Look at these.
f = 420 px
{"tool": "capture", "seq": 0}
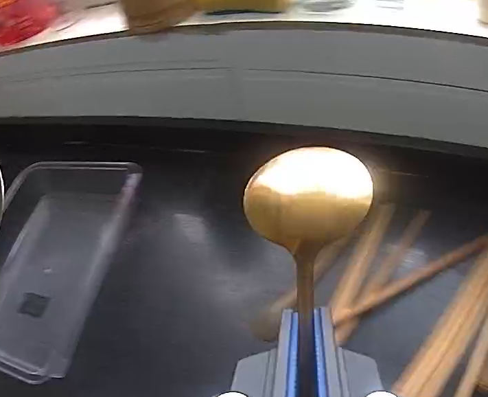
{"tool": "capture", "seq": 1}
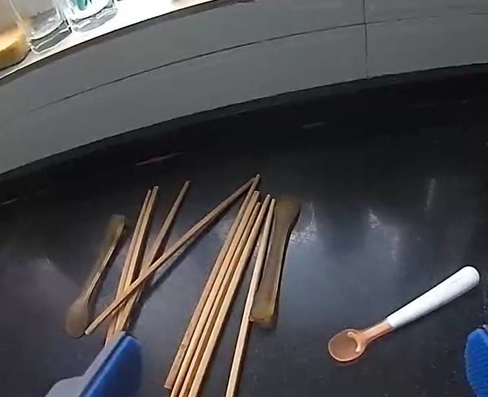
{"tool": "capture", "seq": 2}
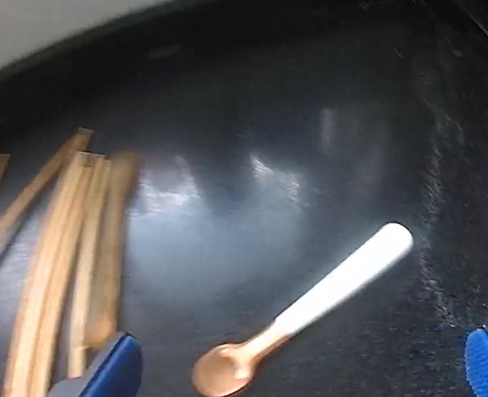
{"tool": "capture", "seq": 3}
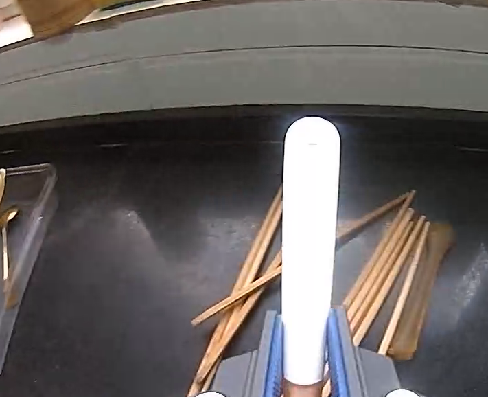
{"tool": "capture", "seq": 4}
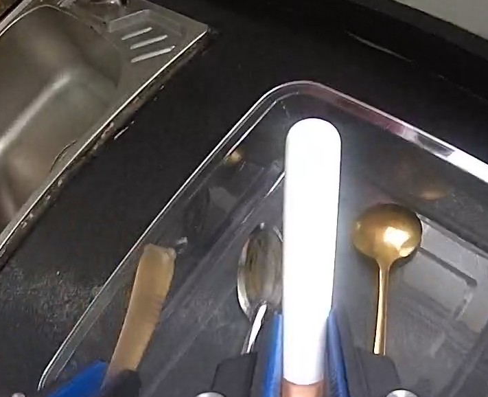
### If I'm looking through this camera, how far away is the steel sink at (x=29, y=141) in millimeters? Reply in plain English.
That's 697 mm.

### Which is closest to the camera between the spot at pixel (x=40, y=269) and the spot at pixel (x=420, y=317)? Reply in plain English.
It's the spot at pixel (x=420, y=317).

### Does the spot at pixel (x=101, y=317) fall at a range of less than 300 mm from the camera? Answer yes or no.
Yes.

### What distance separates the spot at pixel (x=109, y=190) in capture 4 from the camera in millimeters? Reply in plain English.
Depth: 330 mm.

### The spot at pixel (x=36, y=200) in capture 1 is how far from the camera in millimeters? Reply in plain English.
Roughly 538 mm from the viewpoint.

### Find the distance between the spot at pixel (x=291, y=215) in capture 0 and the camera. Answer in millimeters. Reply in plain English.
It's roughly 126 mm from the lens.

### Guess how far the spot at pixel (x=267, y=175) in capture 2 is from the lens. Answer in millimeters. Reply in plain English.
The spot at pixel (x=267, y=175) in capture 2 sits about 275 mm away.

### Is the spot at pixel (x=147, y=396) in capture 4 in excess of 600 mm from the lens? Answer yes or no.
No.

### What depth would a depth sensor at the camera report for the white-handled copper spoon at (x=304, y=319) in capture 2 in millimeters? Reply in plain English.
Depth: 220 mm.

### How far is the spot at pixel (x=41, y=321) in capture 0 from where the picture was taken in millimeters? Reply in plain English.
418 mm or so.

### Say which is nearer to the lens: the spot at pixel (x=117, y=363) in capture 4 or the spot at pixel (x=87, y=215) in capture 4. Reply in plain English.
The spot at pixel (x=117, y=363) in capture 4 is closer.

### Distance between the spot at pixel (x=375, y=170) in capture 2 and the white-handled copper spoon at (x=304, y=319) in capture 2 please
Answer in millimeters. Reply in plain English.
Straight line: 111 mm.

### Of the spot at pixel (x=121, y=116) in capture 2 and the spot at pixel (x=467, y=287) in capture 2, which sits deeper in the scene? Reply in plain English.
The spot at pixel (x=121, y=116) in capture 2 sits farther back.

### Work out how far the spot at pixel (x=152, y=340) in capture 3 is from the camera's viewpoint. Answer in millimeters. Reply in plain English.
About 356 mm.

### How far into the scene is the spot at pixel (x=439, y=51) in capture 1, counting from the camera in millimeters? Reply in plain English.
Approximately 430 mm.

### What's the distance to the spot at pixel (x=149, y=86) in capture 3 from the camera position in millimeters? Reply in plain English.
Approximately 470 mm.

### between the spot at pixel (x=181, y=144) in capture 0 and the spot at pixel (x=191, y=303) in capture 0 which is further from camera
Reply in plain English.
The spot at pixel (x=181, y=144) in capture 0.

